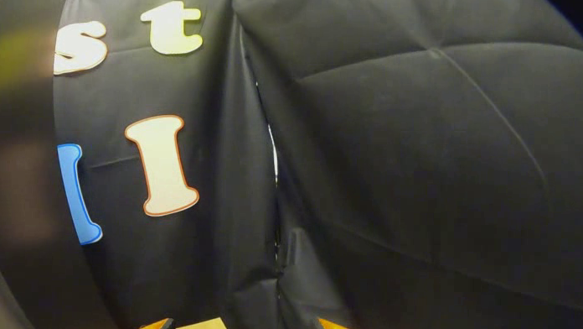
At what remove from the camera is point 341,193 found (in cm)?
61.1

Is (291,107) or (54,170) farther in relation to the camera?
(291,107)

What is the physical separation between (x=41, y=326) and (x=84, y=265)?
26.3cm

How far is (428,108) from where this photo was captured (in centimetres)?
38.0

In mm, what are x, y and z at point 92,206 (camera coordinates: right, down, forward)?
(-507, 102, 553)

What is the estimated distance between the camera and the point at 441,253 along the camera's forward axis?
1.286ft

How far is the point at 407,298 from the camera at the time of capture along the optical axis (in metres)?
0.461

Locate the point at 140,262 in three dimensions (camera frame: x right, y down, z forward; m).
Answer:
(-0.412, 0.296, 0.614)

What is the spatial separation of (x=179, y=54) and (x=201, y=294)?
2.833 feet

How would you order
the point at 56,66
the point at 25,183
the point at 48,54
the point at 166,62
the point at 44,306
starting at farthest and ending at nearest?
the point at 166,62 → the point at 56,66 → the point at 48,54 → the point at 25,183 → the point at 44,306

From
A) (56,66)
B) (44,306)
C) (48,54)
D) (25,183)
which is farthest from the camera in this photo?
(56,66)

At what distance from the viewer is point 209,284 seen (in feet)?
2.435

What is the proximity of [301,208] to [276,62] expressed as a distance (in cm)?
47.5

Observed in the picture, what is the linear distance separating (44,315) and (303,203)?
67.7cm

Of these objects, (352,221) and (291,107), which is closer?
(352,221)

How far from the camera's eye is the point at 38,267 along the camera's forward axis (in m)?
0.214

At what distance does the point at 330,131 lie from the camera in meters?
0.592

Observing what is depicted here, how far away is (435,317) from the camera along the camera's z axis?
397 mm

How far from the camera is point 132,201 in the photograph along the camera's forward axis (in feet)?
2.042

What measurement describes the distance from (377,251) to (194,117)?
62.4cm

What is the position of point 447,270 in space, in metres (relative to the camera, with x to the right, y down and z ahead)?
(0.281, 0.185, 0.381)

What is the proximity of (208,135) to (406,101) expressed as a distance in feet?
1.857
